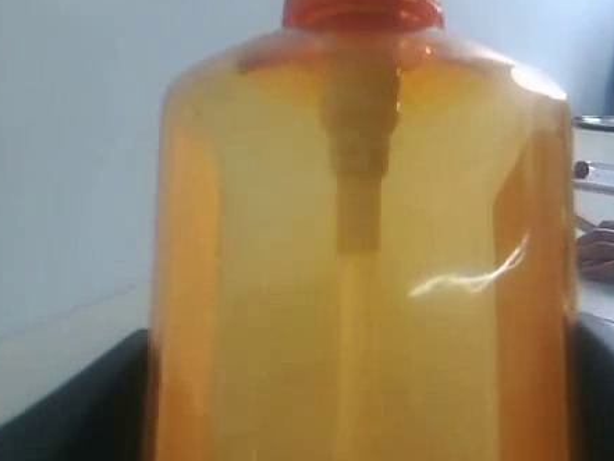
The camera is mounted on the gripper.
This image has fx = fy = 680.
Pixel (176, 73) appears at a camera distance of 67.3 centimeters.
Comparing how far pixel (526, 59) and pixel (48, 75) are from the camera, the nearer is pixel (48, 75).
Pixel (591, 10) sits 156.4 centimeters from the camera.
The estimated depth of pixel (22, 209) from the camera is 58.7 centimeters.
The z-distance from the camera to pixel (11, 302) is 60.2 centimeters.
